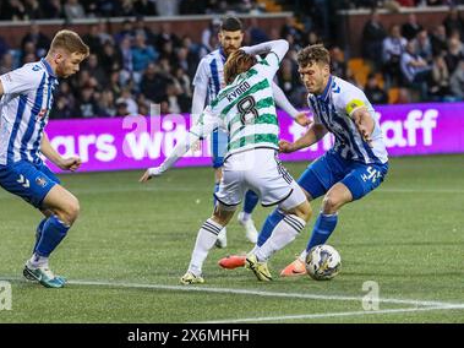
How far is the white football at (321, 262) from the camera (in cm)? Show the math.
Endpoints: (323, 244), (323, 280)
Physical size ≈ 30.3 cm
Apparent size = 280 - 244 = 36 px
Focal length ≈ 1390 px
Distance from the camera = focal length × physical size / apparent size = 1390 × 30.3 / 36 = 1169.9 cm
